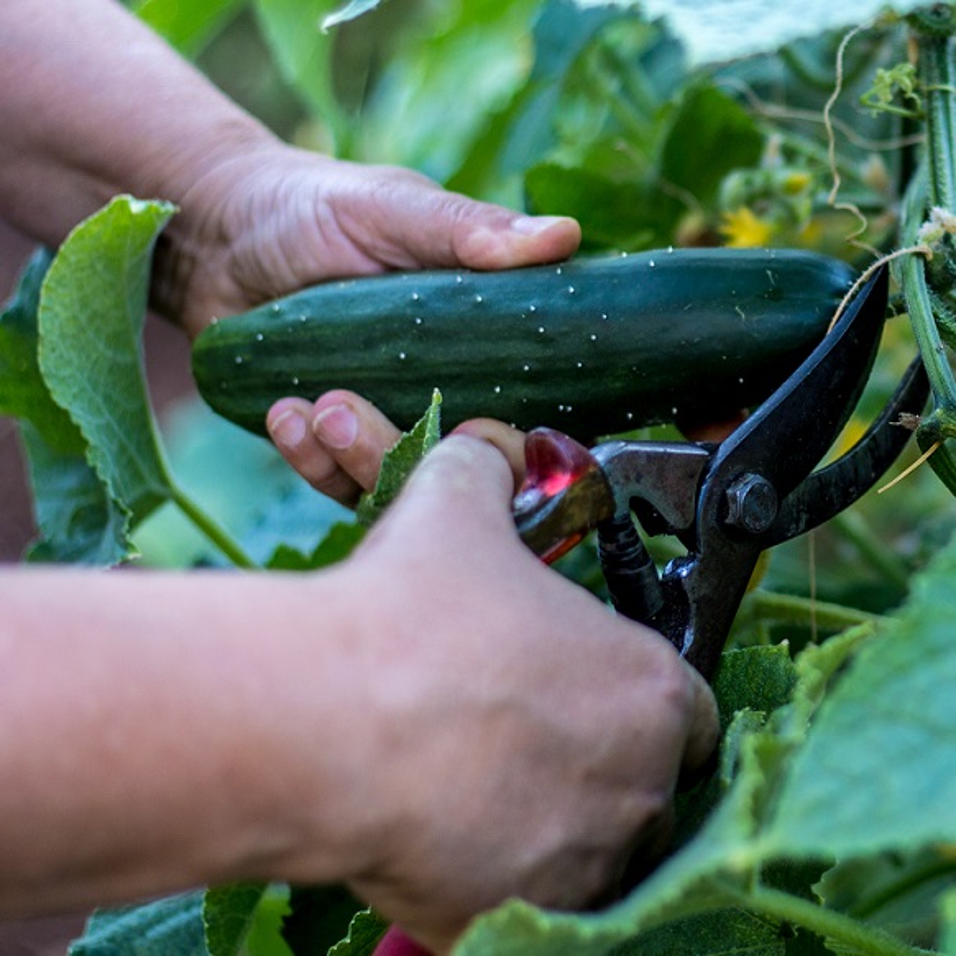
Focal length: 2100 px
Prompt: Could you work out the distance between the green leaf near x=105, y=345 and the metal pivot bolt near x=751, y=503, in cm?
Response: about 25.6cm

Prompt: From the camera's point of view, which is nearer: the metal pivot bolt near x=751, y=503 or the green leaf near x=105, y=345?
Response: the metal pivot bolt

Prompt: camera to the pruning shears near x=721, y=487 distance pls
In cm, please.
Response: about 56.1cm

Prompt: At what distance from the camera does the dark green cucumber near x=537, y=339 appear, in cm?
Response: about 62.4cm

